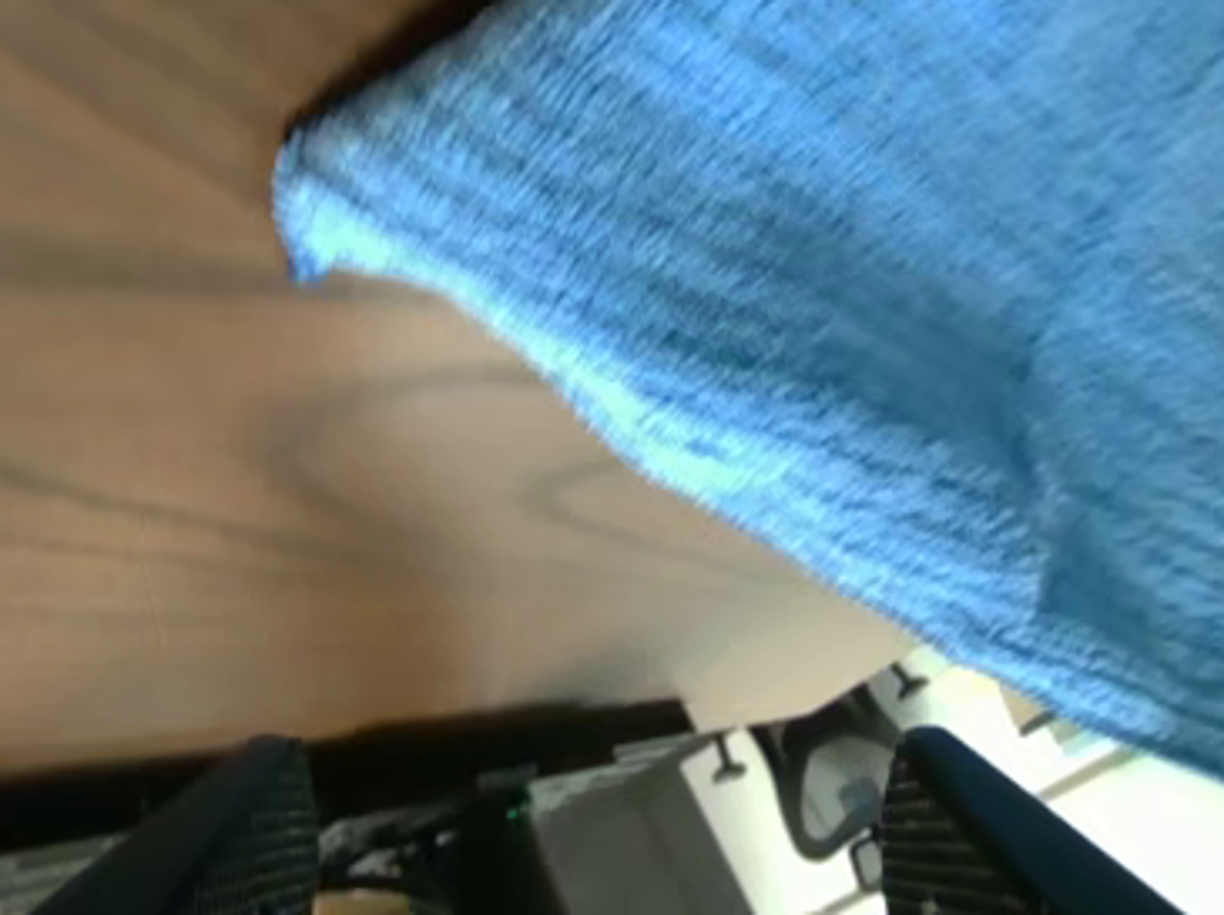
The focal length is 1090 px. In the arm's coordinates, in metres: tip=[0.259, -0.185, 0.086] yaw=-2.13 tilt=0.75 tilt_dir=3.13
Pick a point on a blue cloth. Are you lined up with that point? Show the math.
Blue cloth: pixel (997, 172)
Spot straight below the gripper: (232, 44)
Error right in the image ≈ 0.115 m
Error up in the image ≈ -0.050 m
Image right, in the arm's axes = (cos(yaw), sin(yaw)) = (cos(-2.13), sin(-2.13)) = (-0.531, -0.848)
Image up, in the arm's axes = (-sin(yaw), cos(yaw)) = (0.848, -0.531)
Move = error right * image right + error up * image up = 0.115 * (-0.531, -0.848) + (-0.050) * (0.848, -0.531) = (-0.103, -0.071) m
Target = tip + move = (0.259, -0.185) + (-0.103, -0.071) = (0.156, -0.256) m
Length of the move = sqrt((-0.103)^2 + (-0.071)^2) = 0.125 m
Lined up (within 0.02 m)? 0.125 >= 0.02, so no
